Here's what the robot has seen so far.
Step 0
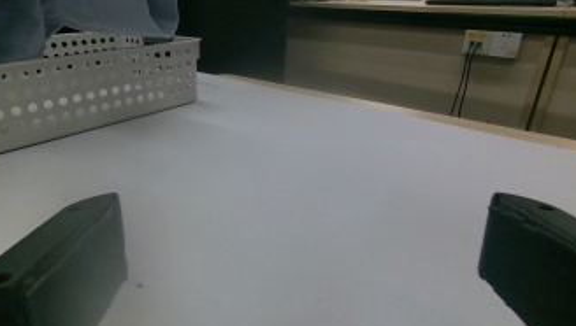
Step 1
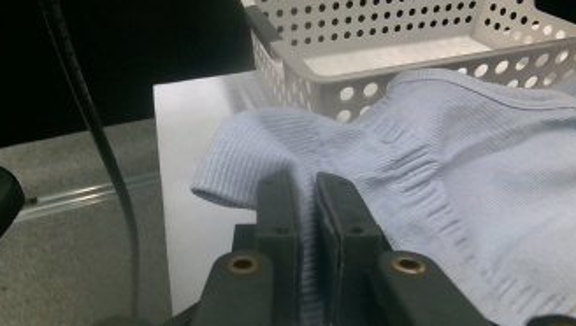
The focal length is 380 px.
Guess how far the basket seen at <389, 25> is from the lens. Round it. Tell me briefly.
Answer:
Close to 17in.
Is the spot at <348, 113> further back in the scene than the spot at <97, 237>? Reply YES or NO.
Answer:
NO
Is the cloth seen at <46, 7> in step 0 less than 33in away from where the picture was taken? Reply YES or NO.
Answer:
YES
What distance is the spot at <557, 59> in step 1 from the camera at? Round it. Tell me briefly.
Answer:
10in or so.
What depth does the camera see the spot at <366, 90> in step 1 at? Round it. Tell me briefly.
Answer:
That's 9in.
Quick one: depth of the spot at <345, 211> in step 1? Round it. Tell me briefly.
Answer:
About 3in from the camera.
